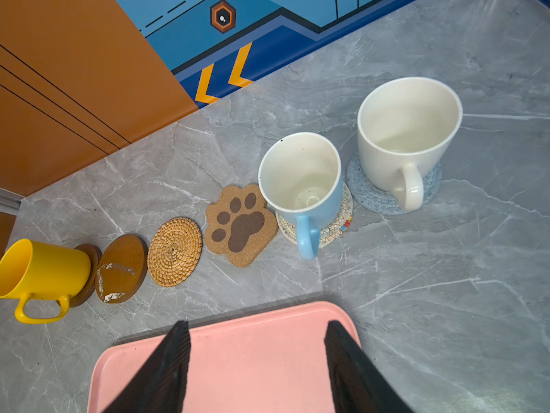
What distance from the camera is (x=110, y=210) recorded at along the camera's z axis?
0.464 metres

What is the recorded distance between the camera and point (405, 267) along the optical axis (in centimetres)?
27.3

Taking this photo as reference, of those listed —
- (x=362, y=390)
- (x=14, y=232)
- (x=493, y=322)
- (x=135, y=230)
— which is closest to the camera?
(x=362, y=390)

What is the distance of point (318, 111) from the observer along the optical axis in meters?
0.386

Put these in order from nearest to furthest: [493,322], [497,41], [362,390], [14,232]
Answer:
[362,390] → [493,322] → [497,41] → [14,232]

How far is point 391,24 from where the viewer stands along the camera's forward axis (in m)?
0.401

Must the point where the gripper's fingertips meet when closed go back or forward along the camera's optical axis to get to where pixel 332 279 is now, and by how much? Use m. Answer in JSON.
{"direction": "forward", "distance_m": 0.196}

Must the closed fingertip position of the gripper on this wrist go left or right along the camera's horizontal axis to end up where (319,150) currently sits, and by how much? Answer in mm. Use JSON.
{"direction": "right", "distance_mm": 54}

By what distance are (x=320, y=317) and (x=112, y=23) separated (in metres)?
0.511

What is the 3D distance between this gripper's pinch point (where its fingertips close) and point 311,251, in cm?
12.7

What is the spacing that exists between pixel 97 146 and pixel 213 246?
43.9 centimetres

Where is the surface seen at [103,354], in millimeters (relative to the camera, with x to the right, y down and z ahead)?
(-258, 207, 337)

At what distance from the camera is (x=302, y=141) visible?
0.250 m

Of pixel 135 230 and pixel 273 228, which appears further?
pixel 135 230

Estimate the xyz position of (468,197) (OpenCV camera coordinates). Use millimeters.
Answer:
(219, -11, 278)

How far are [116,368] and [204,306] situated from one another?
16.0 centimetres

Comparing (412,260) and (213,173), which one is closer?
(412,260)

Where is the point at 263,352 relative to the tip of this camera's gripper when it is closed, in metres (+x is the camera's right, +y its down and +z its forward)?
(-0.008, 0.116, 0.187)

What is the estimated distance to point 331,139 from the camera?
36.0cm

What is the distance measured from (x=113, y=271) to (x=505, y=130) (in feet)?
1.945

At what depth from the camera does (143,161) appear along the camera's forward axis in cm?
48.5

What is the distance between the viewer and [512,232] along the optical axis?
10.05 inches

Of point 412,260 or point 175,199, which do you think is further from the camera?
point 175,199

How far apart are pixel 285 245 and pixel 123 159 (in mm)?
438

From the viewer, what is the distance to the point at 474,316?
0.241 m

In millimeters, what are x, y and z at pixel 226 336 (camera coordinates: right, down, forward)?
(-65, 157, 303)

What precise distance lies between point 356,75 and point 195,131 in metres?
0.314
